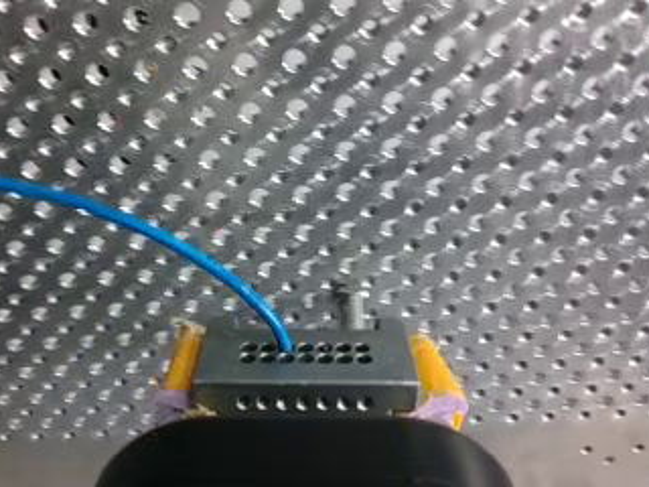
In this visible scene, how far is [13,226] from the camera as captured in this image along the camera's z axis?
0.932ft

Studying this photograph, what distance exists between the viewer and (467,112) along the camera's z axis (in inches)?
10.24

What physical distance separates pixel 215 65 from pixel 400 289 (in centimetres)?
13.7

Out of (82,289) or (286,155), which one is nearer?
(286,155)

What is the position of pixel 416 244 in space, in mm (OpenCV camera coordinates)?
(44, 1, 293)

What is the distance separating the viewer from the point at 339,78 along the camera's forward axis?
250mm

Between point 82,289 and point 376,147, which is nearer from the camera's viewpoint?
point 376,147

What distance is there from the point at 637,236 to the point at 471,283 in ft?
0.25

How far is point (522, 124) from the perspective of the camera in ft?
0.86

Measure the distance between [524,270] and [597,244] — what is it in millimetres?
34

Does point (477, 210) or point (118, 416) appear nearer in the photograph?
point (477, 210)

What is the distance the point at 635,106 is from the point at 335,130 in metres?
0.12

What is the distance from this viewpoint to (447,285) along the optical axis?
0.30 metres

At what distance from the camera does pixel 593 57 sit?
248 millimetres

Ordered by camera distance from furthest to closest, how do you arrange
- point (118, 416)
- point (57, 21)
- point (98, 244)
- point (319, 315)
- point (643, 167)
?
point (118, 416) > point (319, 315) > point (98, 244) > point (643, 167) > point (57, 21)

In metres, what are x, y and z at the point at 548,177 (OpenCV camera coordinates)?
(0.098, -0.029, 0.274)

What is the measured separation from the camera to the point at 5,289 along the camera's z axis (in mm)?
303

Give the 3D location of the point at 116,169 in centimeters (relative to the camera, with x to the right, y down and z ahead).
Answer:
(-9.3, -3.3, 27.2)

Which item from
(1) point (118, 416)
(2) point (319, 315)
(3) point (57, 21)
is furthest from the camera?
(1) point (118, 416)

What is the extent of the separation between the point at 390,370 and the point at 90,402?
276 millimetres

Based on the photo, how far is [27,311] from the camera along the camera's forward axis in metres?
0.31

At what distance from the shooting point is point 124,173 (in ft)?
0.89

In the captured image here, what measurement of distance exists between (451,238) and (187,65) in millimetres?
142
